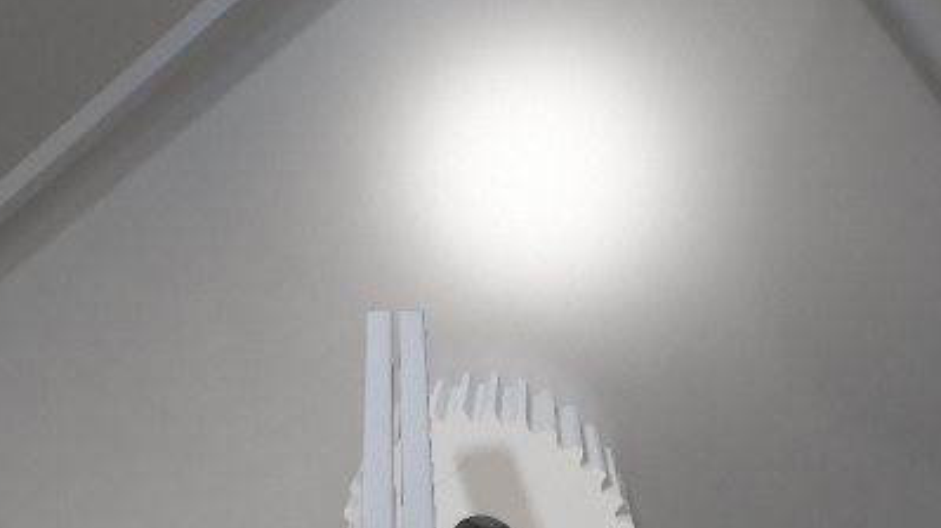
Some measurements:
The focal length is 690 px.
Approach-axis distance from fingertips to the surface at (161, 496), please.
Close to 1.2 centimetres.
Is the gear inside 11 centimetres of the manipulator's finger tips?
yes
